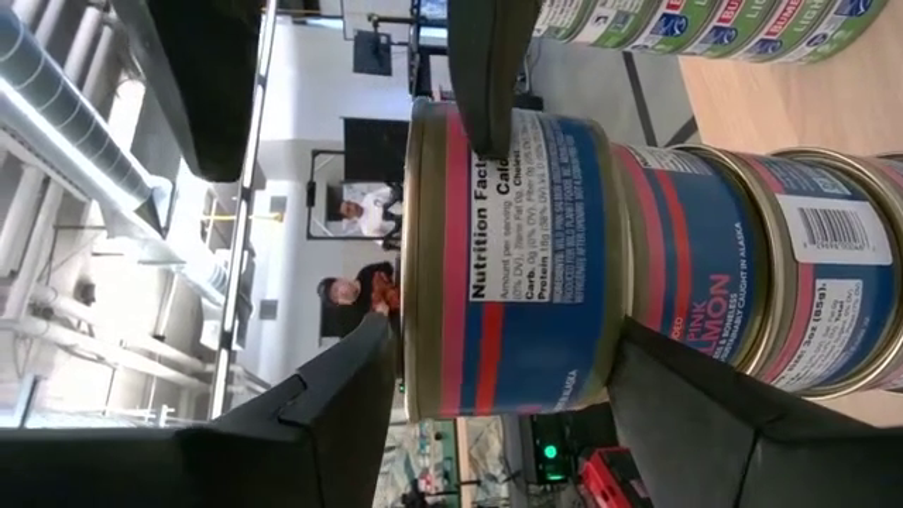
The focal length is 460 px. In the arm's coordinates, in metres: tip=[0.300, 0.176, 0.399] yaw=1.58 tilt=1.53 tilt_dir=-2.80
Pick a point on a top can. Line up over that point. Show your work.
Top can: pixel (510, 261)
Where the gripper would land: (762, 356)
Error right in the image ≈ 0.024 m (measured in the arm's xy plane; from this camera angle, the point appears left of the landing spot)
Error up in the image ≈ 0.000 m
Image right, in the arm's axes = (cos(yaw), sin(yaw)) = (cos(1.58), sin(1.58)) = (-0.009, 1.000)
Image up, in the arm's axes = (-sin(yaw), cos(yaw)) = (-1.000, -0.009)
Move = error right * image right + error up * image up = 0.024 * (-0.009, 1.000) + 0.000 * (-1.000, -0.009) = (0.000, 0.024) m
Goal = tip + move = (0.300, 0.176) + (0.000, 0.024) = (0.300, 0.200) m
Length of the move = sqrt(0.000^2 + 0.024^2) = 0.024 m
Already lined up (within 0.02 m)? 0.024 >= 0.02, so no
